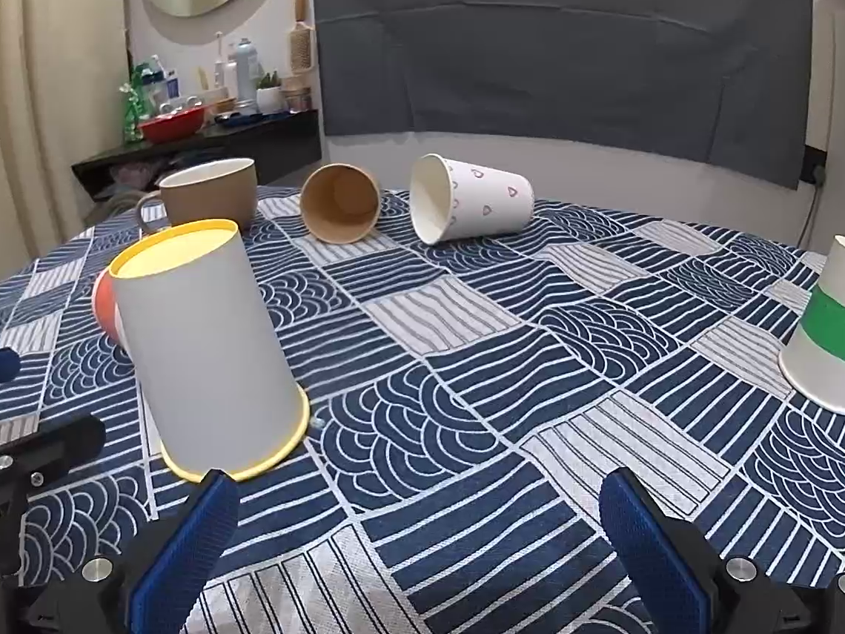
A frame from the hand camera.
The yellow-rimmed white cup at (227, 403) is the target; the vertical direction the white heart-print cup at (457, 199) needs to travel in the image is down.
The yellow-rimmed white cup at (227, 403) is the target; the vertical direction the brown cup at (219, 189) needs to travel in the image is down.
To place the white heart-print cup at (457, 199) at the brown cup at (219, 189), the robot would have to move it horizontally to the left in the image.
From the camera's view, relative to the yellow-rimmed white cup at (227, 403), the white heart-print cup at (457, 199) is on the right.
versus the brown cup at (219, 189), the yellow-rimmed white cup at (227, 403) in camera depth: closer
